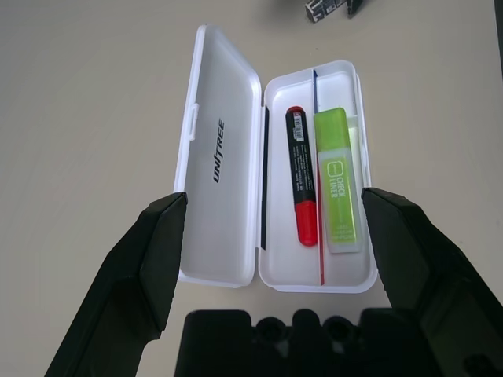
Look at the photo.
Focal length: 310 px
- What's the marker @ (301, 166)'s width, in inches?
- 0.6 in
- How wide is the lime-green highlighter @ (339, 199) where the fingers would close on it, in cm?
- 2.5 cm
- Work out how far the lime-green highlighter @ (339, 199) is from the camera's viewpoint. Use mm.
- 228 mm
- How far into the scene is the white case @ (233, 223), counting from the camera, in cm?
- 23.7 cm
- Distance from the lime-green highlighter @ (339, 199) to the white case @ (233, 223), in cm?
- 8.2 cm
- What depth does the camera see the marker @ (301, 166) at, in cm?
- 25.4 cm
